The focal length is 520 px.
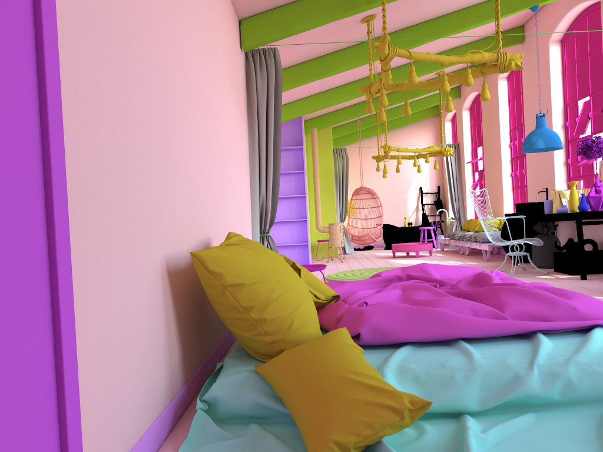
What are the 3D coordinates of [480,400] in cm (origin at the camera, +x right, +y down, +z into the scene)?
(75, 71, 219)

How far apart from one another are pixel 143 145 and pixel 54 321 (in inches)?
37.1

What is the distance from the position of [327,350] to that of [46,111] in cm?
136

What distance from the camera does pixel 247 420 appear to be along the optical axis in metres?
2.27

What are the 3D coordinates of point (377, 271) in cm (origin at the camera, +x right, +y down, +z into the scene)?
(118, 61, 808)

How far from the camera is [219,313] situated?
8.01 ft

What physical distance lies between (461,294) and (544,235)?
17.9 feet

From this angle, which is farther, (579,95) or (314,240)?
(314,240)

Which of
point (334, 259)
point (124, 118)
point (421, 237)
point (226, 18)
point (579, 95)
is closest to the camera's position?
point (124, 118)

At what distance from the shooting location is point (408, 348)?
2.50 metres

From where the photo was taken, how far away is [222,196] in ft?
12.6

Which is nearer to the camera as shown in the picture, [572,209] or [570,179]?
[572,209]

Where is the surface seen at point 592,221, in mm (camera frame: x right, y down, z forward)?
(3487, -125, 6266)

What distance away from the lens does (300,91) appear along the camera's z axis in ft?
28.7

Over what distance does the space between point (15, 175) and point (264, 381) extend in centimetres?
143

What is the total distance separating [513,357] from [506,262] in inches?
279

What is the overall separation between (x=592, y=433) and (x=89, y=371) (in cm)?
181

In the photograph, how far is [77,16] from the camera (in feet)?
5.08

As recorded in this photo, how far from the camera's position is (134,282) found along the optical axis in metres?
1.91

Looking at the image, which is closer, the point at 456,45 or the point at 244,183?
the point at 244,183

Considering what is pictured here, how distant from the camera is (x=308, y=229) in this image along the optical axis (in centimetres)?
1012

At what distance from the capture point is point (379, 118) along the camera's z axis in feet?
19.0

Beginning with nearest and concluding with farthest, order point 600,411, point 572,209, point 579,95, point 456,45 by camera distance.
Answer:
point 600,411 < point 572,209 < point 579,95 < point 456,45
